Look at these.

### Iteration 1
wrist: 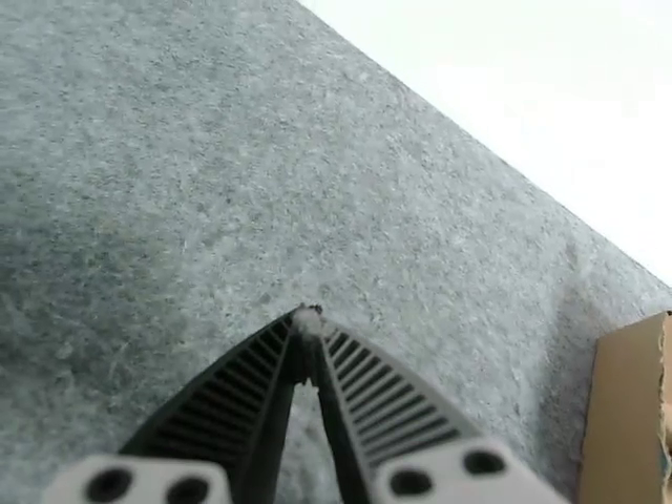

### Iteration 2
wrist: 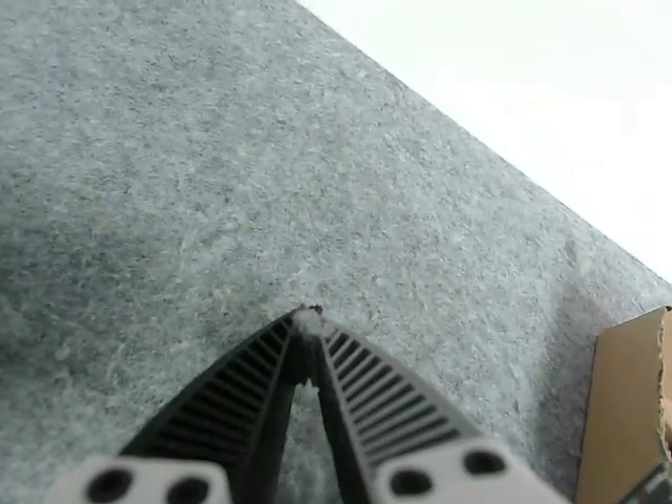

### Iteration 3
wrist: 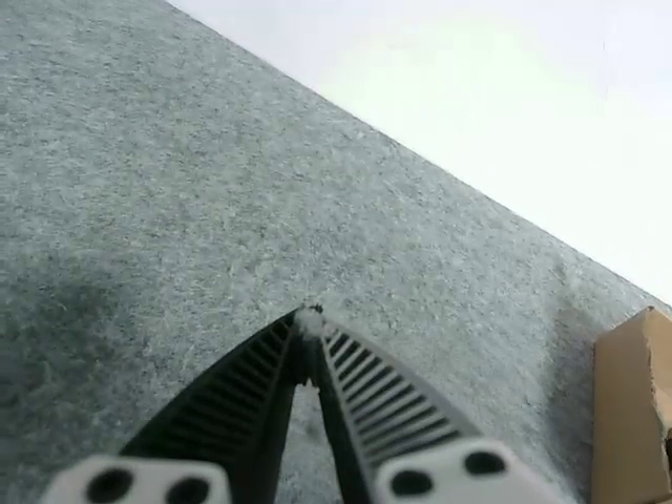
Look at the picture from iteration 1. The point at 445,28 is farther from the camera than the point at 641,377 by 7.2 centimetres.
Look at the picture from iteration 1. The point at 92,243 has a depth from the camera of 20.0 centimetres.
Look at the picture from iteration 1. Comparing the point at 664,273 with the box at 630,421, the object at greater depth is the point at 664,273.
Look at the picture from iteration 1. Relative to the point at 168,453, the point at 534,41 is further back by 25.3 centimetres.
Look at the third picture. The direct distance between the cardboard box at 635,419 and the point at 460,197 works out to 22.3 centimetres.
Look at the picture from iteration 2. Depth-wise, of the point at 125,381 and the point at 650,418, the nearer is the point at 125,381.
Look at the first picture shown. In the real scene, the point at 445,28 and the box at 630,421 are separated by 28.4 centimetres, point to point.
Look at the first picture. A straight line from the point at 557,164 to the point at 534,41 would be 10.4 centimetres long.
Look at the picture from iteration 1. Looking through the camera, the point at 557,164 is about 39.2 centimetres away.
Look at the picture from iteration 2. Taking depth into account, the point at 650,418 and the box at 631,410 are 1.5 centimetres apart.
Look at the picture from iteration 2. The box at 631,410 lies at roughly 26.3 centimetres from the camera.
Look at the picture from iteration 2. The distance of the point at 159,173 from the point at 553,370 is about 25.9 centimetres.
